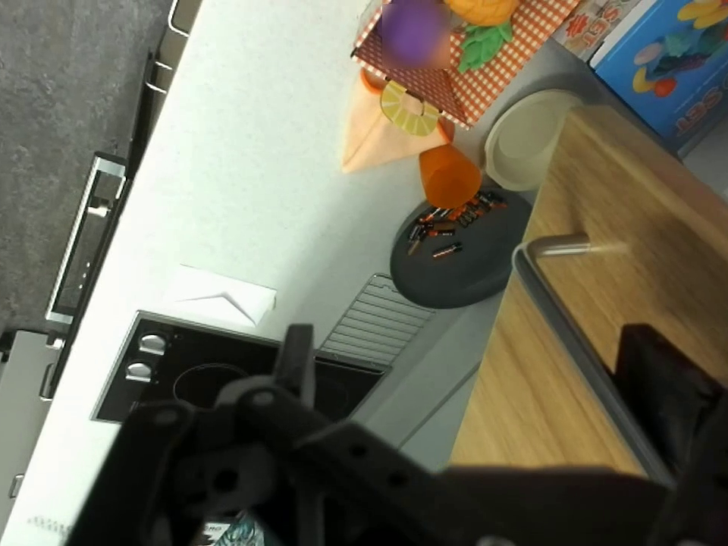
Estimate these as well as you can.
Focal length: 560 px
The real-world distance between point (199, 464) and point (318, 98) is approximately 66.2 cm.
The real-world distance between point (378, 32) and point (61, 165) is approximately 134.5 cm.
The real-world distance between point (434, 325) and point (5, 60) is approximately 126.3 cm.
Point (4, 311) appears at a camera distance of 195.2 cm.
